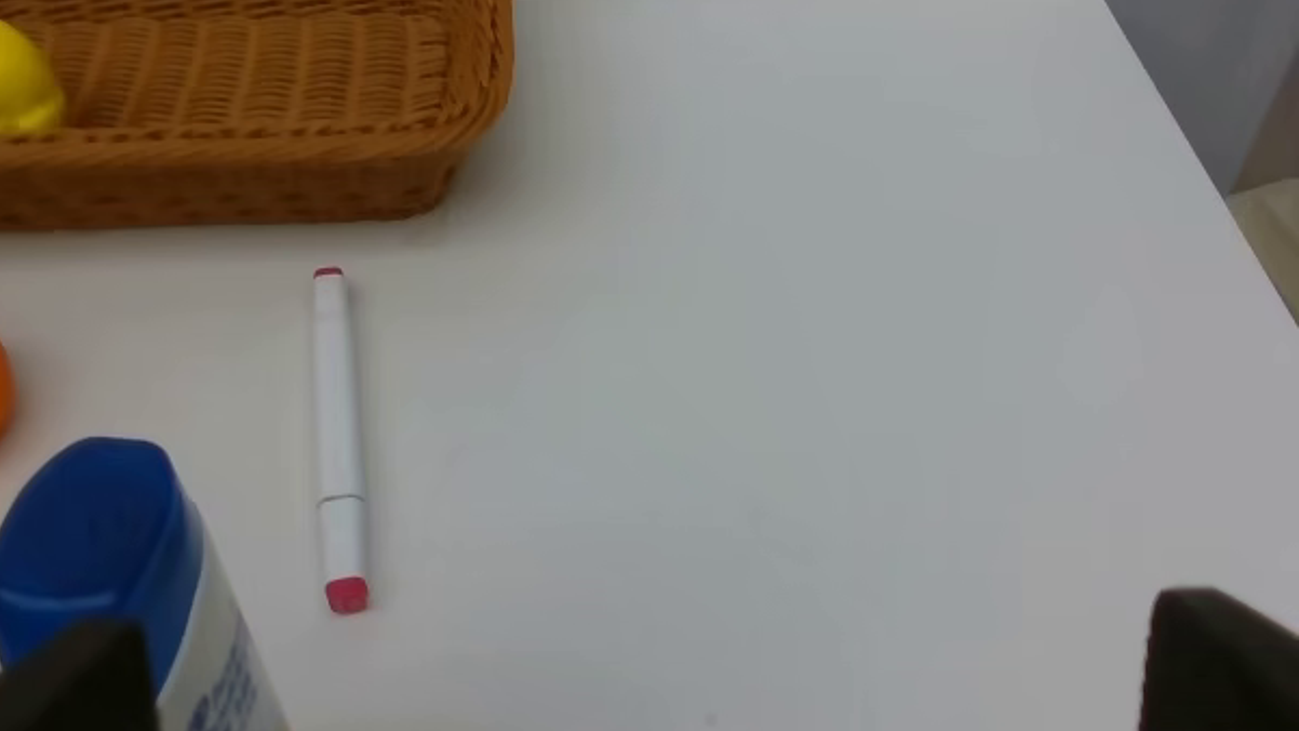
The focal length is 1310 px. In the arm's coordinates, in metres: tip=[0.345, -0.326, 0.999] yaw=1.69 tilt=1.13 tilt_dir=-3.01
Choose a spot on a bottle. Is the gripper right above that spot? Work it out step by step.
Bottle: at (104, 541)
Spot straight below the gripper: below the picture
Error right in the picture ≈ -0.096 m
Error up in the picture ≈ 0.082 m
Picture right, in the arm's axes = (cos(yaw), sin(yaw)) = (cos(1.69), sin(1.69)) = (-0.119, 0.993)
Picture up, in the arm's axes = (-sin(yaw), cos(yaw)) = (-0.993, -0.119)
Move = error right × picture right + error up × picture up = -0.096 × (-0.119, 0.993) + 0.082 × (-0.993, -0.119) = (-0.070, -0.105) m
New position = tip + move = (0.345, -0.326) + (-0.070, -0.105) = (0.275, -0.431) m
Length of the move = √((-0.070)² + (-0.105)²) = 0.126 m
Lined up (within 0.02 m)? 0.126 ≥ 0.02, so no
